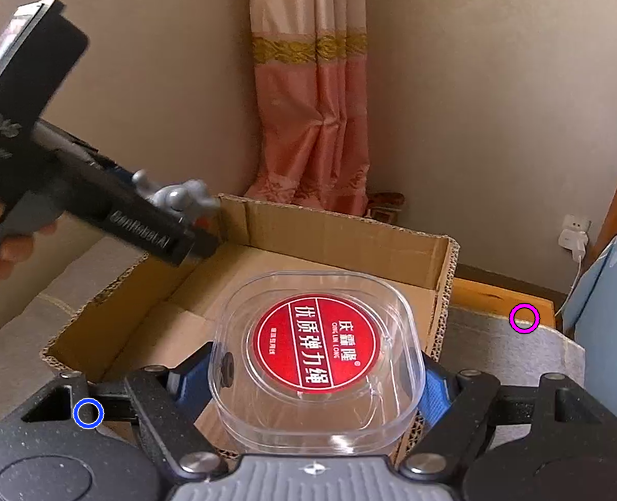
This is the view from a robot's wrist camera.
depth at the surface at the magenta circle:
344 mm
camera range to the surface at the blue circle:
66 mm
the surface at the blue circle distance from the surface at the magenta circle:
388 mm
